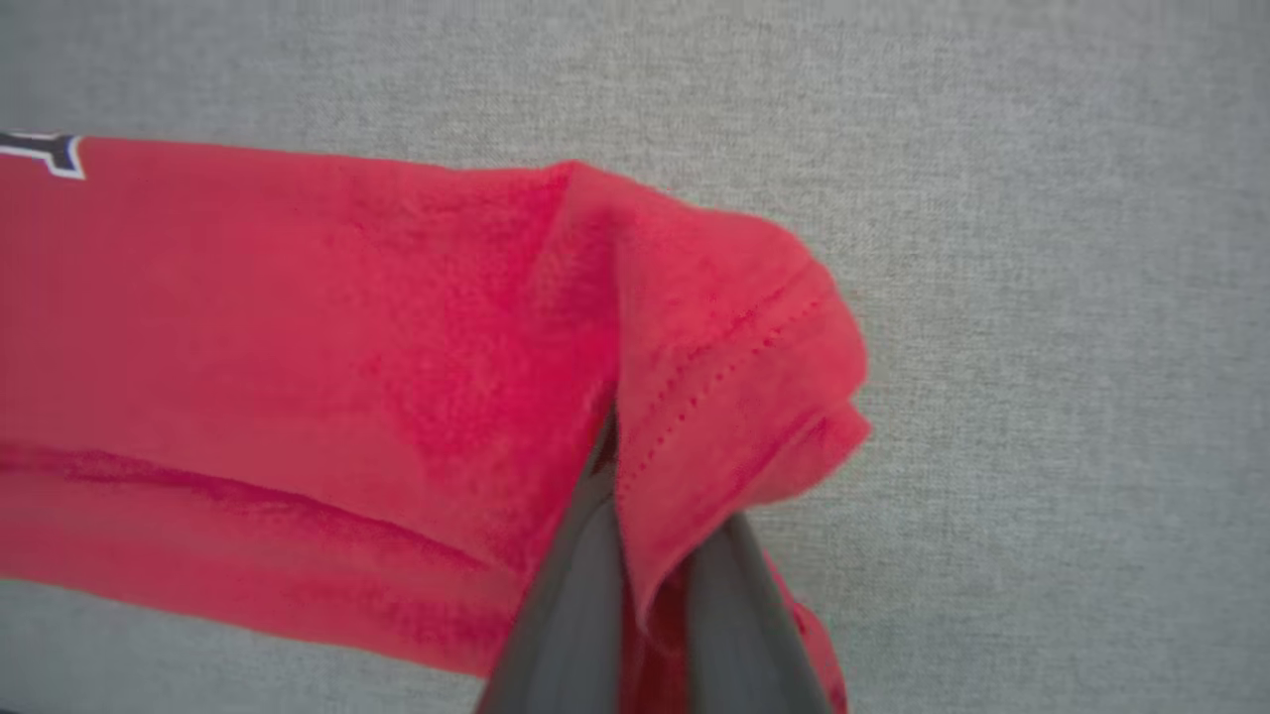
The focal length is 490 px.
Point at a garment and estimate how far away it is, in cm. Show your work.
Position in the image: (328, 340)
Endpoints: (414, 659), (439, 167)
Size in the image = sqrt((439 - 414)^2 + (659 - 167)^2) = 493 px
Physical size: about 13.4 cm
Distance from the camera = focal length * physical size / size in the image = 490 * 13.4 / 493 = 13.3 cm
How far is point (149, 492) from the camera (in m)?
0.14
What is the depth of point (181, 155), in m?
0.13
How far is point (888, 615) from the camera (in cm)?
12.6
